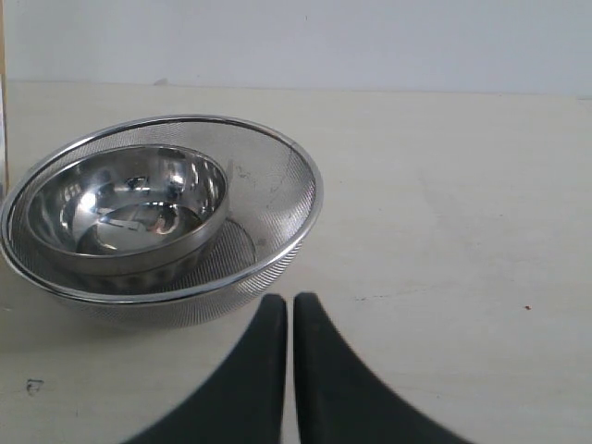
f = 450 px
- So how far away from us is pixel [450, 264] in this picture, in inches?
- 14.2 in
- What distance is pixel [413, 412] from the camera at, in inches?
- 2.7 in
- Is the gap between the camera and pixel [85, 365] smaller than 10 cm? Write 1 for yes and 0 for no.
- 0
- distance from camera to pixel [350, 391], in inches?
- 2.9 in
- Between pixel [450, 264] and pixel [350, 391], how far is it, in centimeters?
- 31.0 cm
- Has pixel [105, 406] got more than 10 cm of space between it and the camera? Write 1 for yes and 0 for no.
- 1
